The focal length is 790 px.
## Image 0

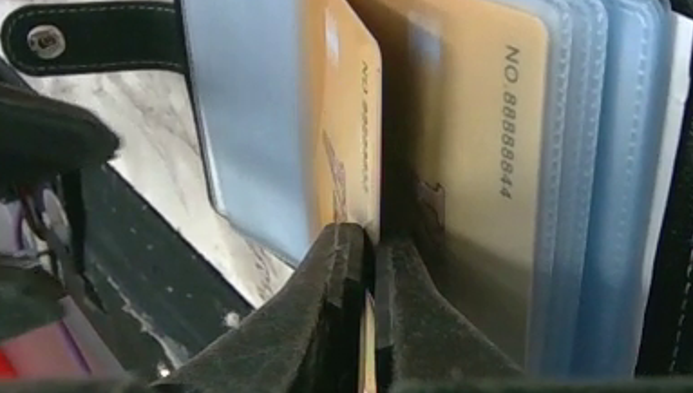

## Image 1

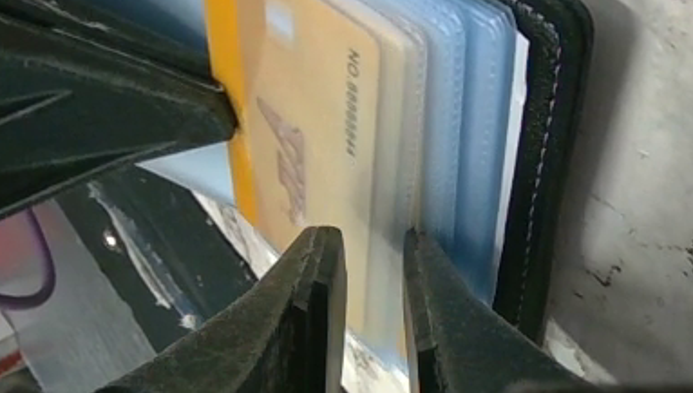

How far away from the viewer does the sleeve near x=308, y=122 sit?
About 158 mm.

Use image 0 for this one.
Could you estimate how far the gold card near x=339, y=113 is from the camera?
About 157 mm.

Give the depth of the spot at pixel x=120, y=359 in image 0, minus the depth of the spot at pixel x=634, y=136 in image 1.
301 mm.

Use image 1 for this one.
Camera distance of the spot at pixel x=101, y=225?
About 360 mm.

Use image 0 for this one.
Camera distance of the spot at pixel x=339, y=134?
About 159 mm.

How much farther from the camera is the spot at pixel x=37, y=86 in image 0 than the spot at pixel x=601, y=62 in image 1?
262 mm.

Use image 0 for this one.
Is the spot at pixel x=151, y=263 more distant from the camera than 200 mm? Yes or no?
Yes.

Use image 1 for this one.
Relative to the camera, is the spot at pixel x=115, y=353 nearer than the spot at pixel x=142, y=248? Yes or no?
No.

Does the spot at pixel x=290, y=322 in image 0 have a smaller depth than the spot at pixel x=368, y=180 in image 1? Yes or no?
Yes.

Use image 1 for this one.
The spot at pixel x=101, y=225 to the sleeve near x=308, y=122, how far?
About 228 mm.

